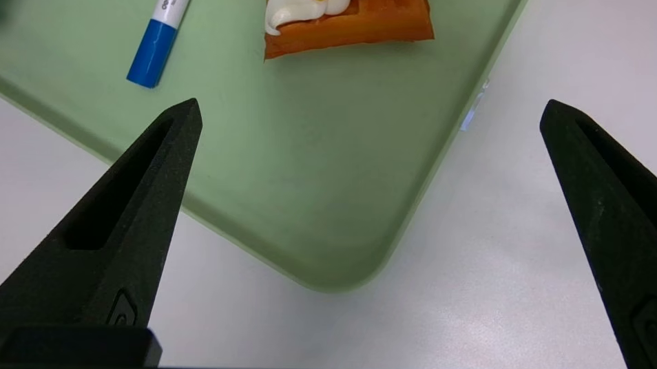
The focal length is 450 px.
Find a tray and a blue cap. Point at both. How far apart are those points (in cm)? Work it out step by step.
Tray: at (331, 122), depth ≈ 24.6 cm
Blue cap: at (160, 34), depth ≈ 25.3 cm
Difference in the image plane ≈ 11.0 cm
Depth difference = 25.3 - 24.6 = 0.7 cm
Distance = sqrt(difference in the image plane^2 + depth difference^2) = sqrt(11.0^2 + 0.7^2) = 11.0 cm
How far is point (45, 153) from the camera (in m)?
0.279
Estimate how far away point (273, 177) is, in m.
0.249
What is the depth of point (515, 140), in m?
0.229
